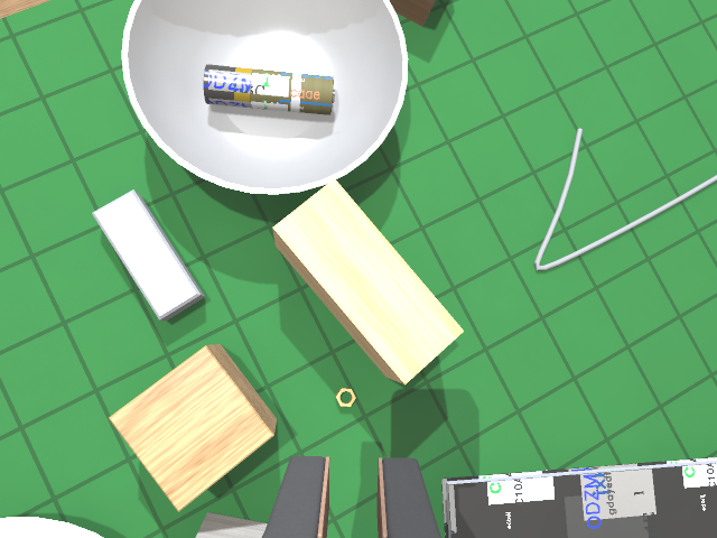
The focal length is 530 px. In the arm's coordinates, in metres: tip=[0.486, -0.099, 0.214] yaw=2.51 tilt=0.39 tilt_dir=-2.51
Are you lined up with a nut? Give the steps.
Nut: at (352, 397)
Spot straight below the gripper: (319, 404)
Error right in the picture ≈ 0.018 m
Error up in the picture ≈ 0.004 m
Picture right, in the arm's axes = (cos(yaw), sin(yaw)) = (cos(2.51), sin(2.51)) = (-0.807, 0.590)
Picture up, in the arm's axes = (-sin(yaw), cos(yaw)) = (-0.590, -0.807)
Move = error right * picture right + error up * picture up = 0.018 * (-0.807, 0.590) + 0.004 * (-0.590, -0.807) = (-0.017, 0.007) m
Goal = tip + move = (0.486, -0.099) + (-0.017, 0.007) = (0.469, -0.092) m
Length of the move = sqrt((-0.017)^2 + 0.007^2) = 0.018 m
Lined up (within 0.02 m)? 0.018 < 0.02, so yes
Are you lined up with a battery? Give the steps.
Battery: at (268, 90)
Spot straight below the gripper: (319, 404)
Error right in the picture ≈ -0.034 m
Error up in the picture ≈ 0.170 m
Picture right, in the arm's axes = (cos(yaw), sin(yaw)) = (cos(2.51), sin(2.51)) = (-0.807, 0.590)
Picture up, in the arm's axes = (-sin(yaw), cos(yaw)) = (-0.590, -0.807)
Move = error right * picture right + error up * picture up = -0.034 * (-0.807, 0.590) + 0.170 * (-0.590, -0.807) = (-0.073, -0.157) m
Goal = tip + move = (0.486, -0.099) + (-0.073, -0.157) = (0.413, -0.256) m
Length of the move = sqrt((-0.073)^2 + (-0.157)^2) = 0.173 m
Lined up (within 0.02 m)? 0.173 >= 0.02, so no
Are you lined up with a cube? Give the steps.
Cube: at (195, 424)
Spot straight below the gripper: (319, 404)
Error right in the picture ≈ -0.058 m
Error up in the picture ≈ -0.002 m
Picture right, in the arm's axes = (cos(yaw), sin(yaw)) = (cos(2.51), sin(2.51)) = (-0.807, 0.590)
Picture up, in the arm's axes = (-sin(yaw), cos(yaw)) = (-0.590, -0.807)
Move = error right * picture right + error up * picture up = -0.058 * (-0.807, 0.590) + (-0.002) * (-0.590, -0.807) = (0.048, -0.033) m
Goal = tip + move = (0.486, -0.099) + (0.048, -0.033) = (0.534, -0.132) m
Length of the move = sqrt(0.048^2 + (-0.033)^2) = 0.058 m
Lined up (within 0.02 m)? 0.058 >= 0.02, so no
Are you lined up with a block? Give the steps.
Block: at (365, 283)
Spot straight below the gripper: (319, 404)
Error right in the picture ≈ 0.018 m
Error up in the picture ≈ 0.064 m
Picture right, in the arm's axes = (cos(yaw), sin(yaw)) = (cos(2.51), sin(2.51)) = (-0.807, 0.590)
Picture up, in the arm's axes = (-sin(yaw), cos(yaw)) = (-0.590, -0.807)
Move = error right * picture right + error up * picture up = 0.018 * (-0.807, 0.590) + 0.064 * (-0.590, -0.807) = (-0.052, -0.041) m
Goal = tip + move = (0.486, -0.099) + (-0.052, -0.041) = (0.434, -0.140) m
Length of the move = sqrt((-0.052)^2 + (-0.041)^2) = 0.066 m
Lined up (within 0.02 m)? 0.066 >= 0.02, so no
